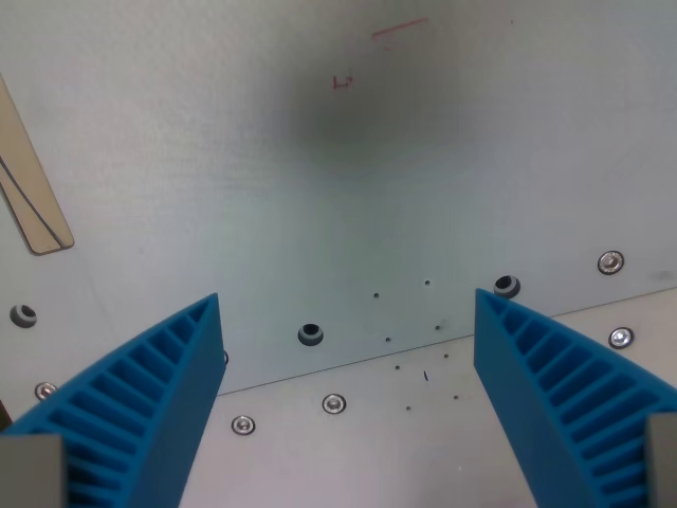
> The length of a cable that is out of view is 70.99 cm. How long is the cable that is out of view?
The cable is 70.99 cm long.
> Estimate the camera's range to the spot at (561,288). Answer in millimeters.
369 mm
> Tell me which of the spot at (91,29) and the spot at (658,240) sits nearer to the lens.
The spot at (91,29)
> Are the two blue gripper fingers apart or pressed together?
The two blue fingers are apart, with a wide gap between them.
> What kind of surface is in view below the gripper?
It is a pale, flat, smooth surface with screws and small holes in it.
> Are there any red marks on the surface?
Yes, there are a few red marks near the top of the photo.
> Taking 170 mm as the threshold, is the tan strip @ (31,181) beyond it from the camera?
Yes
> How far apart, point to point, are the spot at (91,29) and the spot at (512,111) in millimeters?
209 mm
